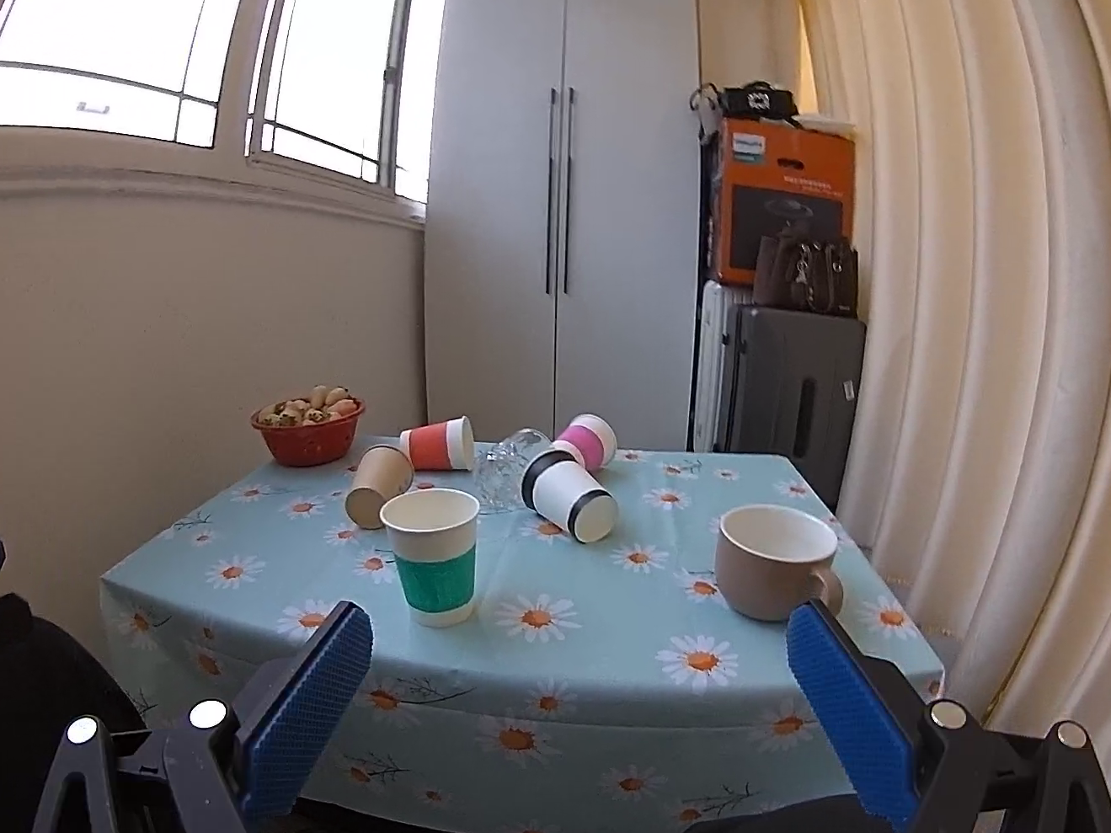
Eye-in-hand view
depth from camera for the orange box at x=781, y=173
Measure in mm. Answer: 1313 mm
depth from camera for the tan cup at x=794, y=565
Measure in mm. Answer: 351 mm
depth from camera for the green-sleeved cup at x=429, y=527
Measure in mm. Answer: 368 mm
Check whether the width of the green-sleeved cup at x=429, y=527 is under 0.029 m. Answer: no
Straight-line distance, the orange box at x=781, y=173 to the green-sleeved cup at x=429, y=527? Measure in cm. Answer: 152.2 cm
